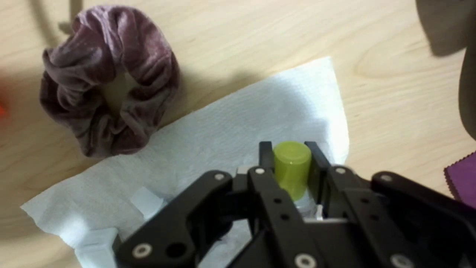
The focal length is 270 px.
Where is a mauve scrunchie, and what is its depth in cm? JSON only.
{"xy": [116, 44], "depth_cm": 16.6}
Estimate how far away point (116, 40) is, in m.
0.165
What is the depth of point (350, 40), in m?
0.198
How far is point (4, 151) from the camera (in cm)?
21.5
